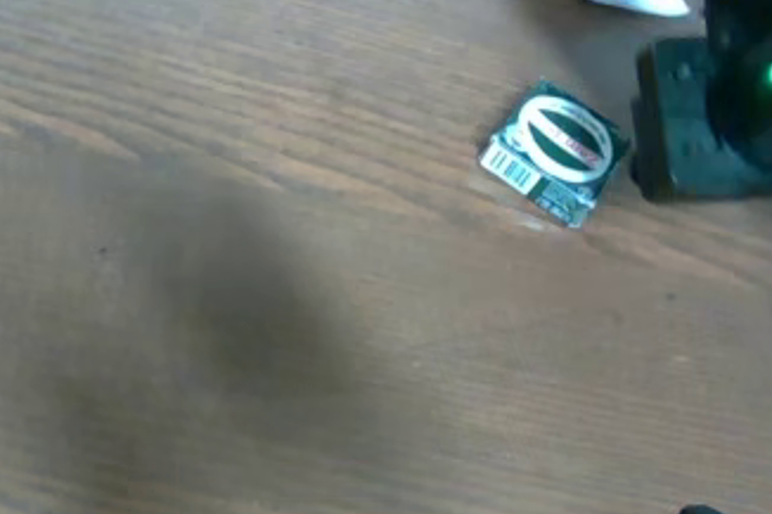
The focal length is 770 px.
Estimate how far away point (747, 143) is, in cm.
30.7
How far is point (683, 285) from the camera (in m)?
0.416
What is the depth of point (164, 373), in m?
0.338
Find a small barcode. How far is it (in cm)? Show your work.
Location: (512, 171)
Opposite edges: (486, 151), (532, 184)
Apparent size = √((532 - 486)² + (184 - 151)²) = 57 px
Physical size ≈ 3.1 cm
Distance from the camera = focal length · physical size / apparent size = 770 · 3.1 / 57 = 41.9 cm
